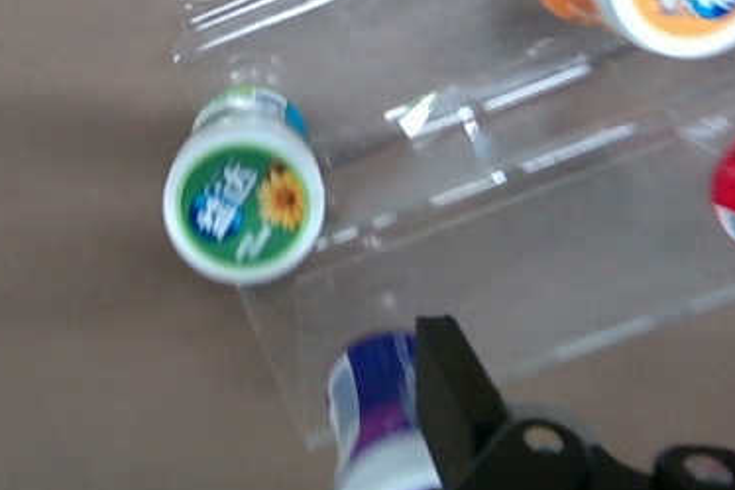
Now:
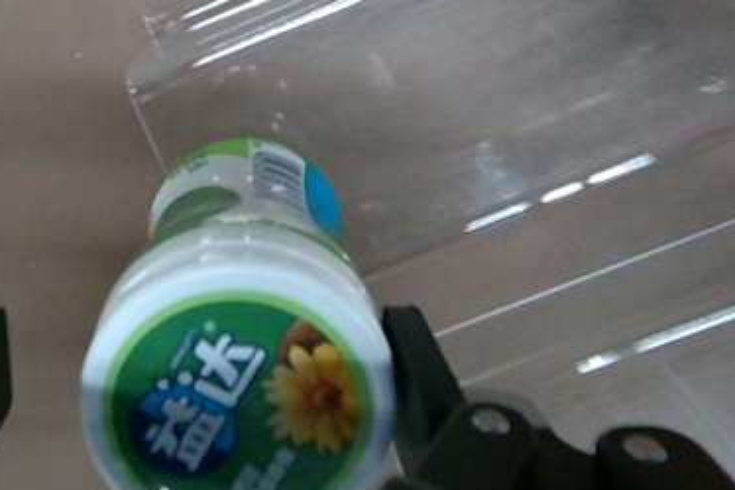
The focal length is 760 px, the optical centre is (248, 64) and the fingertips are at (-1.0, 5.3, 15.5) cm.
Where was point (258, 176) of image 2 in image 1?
[257, 103]
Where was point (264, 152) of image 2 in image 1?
[262, 93]
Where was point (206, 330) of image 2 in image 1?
[229, 161]
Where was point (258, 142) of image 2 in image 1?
[258, 88]
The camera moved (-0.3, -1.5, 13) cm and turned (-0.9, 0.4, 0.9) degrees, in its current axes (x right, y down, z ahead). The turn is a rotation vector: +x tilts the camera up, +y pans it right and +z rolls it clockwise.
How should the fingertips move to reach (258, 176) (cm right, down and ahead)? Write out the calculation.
Same point in image 1: (257, 103)
Lens distortion: small
Corrected for the turn = (257, 103) rotated by (0.9, -0.4, -0.9) degrees = (252, 91)
Shift in y = 91 - 176 = -85 px
Pixels from centre = 91 - 64 = 27 px
Depth = (focal length × move down - pixels from centre × move ahead) / shift = (760 × (-1.5) - 27 × 13) / (-85) = (-1140 - 351) / (-85) = -1491 / (-85) = 17.5 cm
Right of the camera = (x - centre x) × depth / focal length = (258 - 248) × 17.5 / 760 = 0.2 cm
Down from the camera = (y - centre y) × depth / focal length = (176 - 64) × 17.5 / 760 = 2.6 cm
Offset = (right, down, depth) - fingertips = (0.2, 2.6, 17.5) - (-1.0, 5.3, 15.5) = (1.2, -2.7, 2.0) cm
If I closed now, would that point be between the fingertips? no
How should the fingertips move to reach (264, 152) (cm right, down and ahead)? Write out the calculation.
Same point in image 1: (262, 93)
Lens distortion: small
Corrected for the turn = (262, 93) rotated by (0.9, -0.4, -0.9) degrees = (257, 81)
Shift in y = 81 - 152 = -71 px
Pixels from centre = 81 - 64 = 17 px
Depth = (focal length × move down - pixels from centre × move ahead) / shift = (760 × (-1.5) - 17 × 13) / (-71) = (-1140 - 221) / (-71) = -1361 / (-71) = 19.2 cm
Right of the camera = (x - centre x) × depth / focal length = (264 - 248) × 19.2 / 760 = 0.4 cm
Down from the camera = (y - centre y) × depth / focal length = (152 - 64) × 19.2 / 760 = 2.2 cm
Offset = (right, down, depth) - fingertips = (0.4, 2.2, 19.2) - (-1.0, 5.3, 15.5) = (1.4, -3.1, 3.7) cm
If I closed now, would that point be between the fingertips? no
